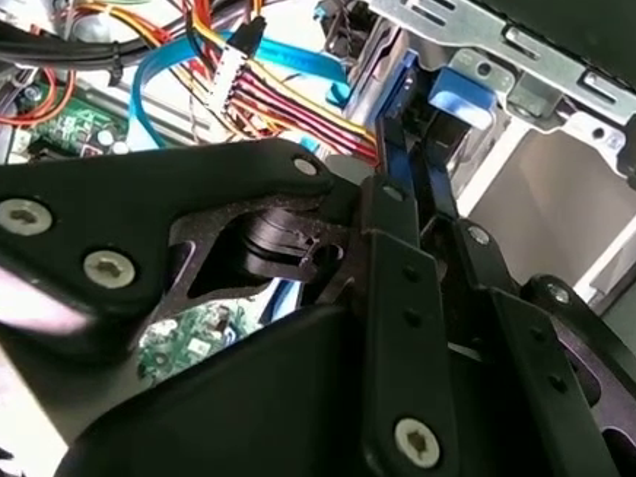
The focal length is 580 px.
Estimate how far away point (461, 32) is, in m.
0.132
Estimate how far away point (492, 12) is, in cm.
13.0
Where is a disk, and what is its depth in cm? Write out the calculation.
Position in the image: (458, 94)
Opposite edges: (432, 83), (492, 113)
Span in the image = √((492 − 432)² + (113 − 83)²) = 67 px
Physical span ≈ 1.7 cm
Distance = focal length × physical span ÷ span in the image = 580 × 1.7 ÷ 67 = 14.7 cm
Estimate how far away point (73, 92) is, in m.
0.310
